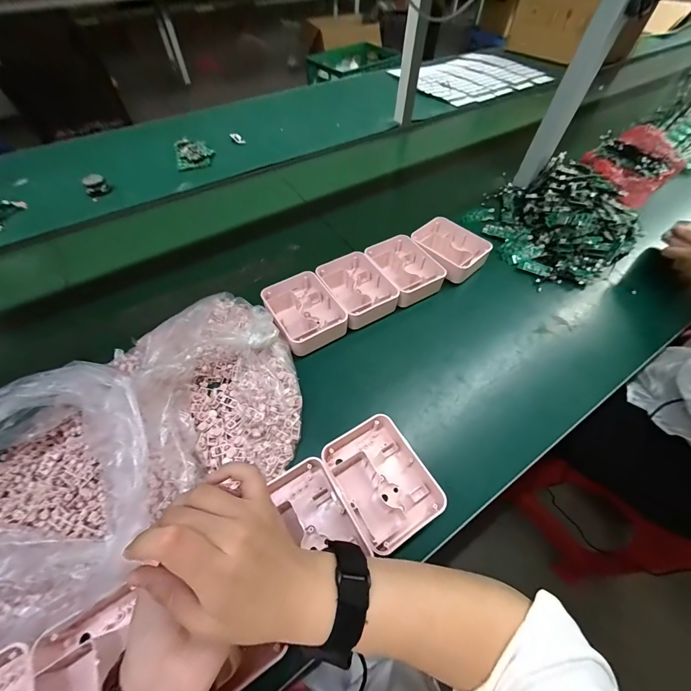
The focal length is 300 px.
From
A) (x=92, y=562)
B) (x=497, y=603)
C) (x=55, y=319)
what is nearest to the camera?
(x=497, y=603)

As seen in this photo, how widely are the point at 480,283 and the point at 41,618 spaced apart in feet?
2.319

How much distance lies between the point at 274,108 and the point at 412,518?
1.041m

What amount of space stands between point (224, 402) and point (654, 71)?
2.138 meters

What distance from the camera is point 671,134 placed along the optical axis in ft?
2.539

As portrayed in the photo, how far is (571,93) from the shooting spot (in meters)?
0.539

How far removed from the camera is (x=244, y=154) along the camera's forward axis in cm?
83.6

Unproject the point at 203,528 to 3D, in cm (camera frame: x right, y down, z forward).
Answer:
(-8.8, 11.3, 18.6)

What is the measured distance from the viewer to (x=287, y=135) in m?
0.896

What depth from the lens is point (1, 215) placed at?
0.620m

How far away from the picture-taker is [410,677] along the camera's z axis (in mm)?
278

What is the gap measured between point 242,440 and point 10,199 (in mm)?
821

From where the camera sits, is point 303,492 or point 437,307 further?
point 437,307

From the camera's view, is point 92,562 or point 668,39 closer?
point 92,562

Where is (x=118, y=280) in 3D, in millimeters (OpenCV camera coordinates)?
(-431, -123, 574)

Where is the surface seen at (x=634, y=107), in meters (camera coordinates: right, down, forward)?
(1.297, -1.069, 1.355)

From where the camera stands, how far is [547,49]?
1.216 meters

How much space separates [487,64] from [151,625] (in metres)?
1.674

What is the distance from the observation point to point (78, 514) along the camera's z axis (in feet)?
1.056

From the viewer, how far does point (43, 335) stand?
21.35 inches

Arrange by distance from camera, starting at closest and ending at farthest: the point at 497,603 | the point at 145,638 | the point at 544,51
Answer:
the point at 145,638
the point at 497,603
the point at 544,51

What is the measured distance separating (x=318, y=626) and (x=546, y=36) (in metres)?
1.925

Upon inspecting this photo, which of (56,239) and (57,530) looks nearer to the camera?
(57,530)
